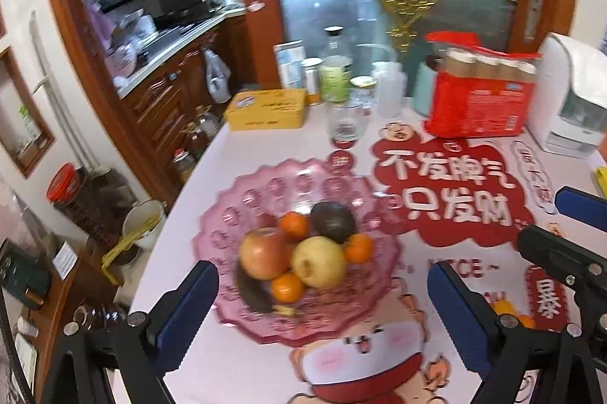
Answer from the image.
Prompt: If the blackened banana slid into the red package, which way would the red package get knocked from the camera's view, right or left?
Response: Right

Prompt: Which side of the yellow pear needs a block so the red package can't slide sideways into it, right or left, from the camera's view?
Response: Right

Prompt: When grasped by the same hand, would the red package stick out further from the fingers than the yellow pear?
Response: Yes

Prompt: If a label said the red package is shorter than the red apple, would the label be inaccurate?
Response: Yes

Prompt: If a depth map placed the red package at the distance where the yellow pear really is, would the mapped distance for the red package be too high or too low?
Response: Too low

